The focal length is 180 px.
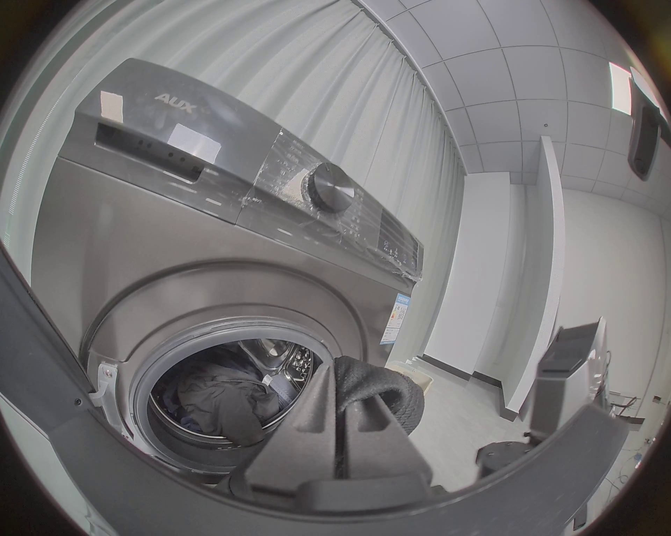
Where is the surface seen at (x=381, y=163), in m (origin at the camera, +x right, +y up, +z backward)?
(0.294, 0.656, -1.018)

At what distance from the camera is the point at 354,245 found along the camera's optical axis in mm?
239

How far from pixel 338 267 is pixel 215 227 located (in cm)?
15.1

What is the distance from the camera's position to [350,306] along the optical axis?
270 mm

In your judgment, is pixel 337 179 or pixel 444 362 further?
pixel 444 362

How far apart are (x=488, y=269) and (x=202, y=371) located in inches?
109.14

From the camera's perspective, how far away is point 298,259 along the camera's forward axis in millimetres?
200

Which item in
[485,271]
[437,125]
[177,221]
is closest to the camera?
[177,221]

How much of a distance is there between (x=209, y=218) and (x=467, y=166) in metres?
3.356

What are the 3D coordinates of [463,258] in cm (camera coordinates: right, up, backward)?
(174.6, 12.6, -212.2)

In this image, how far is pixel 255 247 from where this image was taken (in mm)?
168

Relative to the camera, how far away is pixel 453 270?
2.181m

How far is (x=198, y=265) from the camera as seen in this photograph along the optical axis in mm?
141

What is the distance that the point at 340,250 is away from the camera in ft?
0.755

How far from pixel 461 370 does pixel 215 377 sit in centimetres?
260.5

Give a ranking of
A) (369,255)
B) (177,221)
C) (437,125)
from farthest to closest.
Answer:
(437,125)
(369,255)
(177,221)

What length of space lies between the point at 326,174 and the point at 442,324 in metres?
2.541

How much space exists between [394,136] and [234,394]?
1.552 meters

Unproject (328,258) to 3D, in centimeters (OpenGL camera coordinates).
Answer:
(-0.7, 1.1, -22.2)

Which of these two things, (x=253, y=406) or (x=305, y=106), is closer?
(x=253, y=406)

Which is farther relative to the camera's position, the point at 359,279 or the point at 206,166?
the point at 359,279

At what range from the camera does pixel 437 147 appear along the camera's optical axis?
152.5cm

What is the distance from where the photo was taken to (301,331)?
22.5cm
